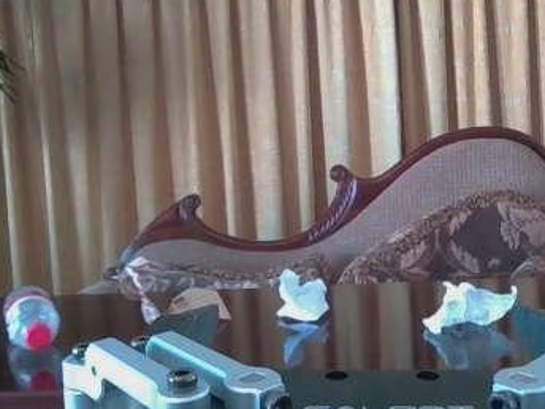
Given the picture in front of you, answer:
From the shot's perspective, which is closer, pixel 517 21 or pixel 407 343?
pixel 407 343

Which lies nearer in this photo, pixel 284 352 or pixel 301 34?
pixel 284 352

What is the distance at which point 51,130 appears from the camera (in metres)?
3.010

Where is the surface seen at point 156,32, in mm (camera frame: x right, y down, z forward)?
(-528, -791, 2876)

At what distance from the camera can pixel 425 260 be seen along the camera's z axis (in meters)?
1.934

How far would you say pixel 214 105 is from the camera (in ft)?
9.446

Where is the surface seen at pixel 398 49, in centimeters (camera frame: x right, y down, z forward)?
(55.4, -68.1, 266.3)

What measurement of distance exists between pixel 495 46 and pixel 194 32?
136.2 cm

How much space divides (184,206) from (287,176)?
0.632 metres

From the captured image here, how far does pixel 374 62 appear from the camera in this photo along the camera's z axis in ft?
8.828

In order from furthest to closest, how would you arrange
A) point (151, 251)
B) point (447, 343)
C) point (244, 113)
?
point (244, 113) → point (151, 251) → point (447, 343)

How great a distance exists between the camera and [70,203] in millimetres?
3040

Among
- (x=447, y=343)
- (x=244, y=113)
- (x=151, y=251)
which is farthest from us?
(x=244, y=113)

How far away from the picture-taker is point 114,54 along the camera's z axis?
2.918m

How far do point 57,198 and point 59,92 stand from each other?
1.630ft

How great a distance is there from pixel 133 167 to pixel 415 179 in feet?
4.584

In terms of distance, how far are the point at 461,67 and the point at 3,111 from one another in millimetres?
2136

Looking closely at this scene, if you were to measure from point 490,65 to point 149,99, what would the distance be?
1.559m

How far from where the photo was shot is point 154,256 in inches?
90.77

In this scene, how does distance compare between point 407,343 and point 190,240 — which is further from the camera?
point 190,240

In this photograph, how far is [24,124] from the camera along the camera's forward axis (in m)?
3.026

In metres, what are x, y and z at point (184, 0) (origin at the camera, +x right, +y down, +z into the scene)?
(-0.396, -0.929, 2.835)

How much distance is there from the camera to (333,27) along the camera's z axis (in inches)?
106.57
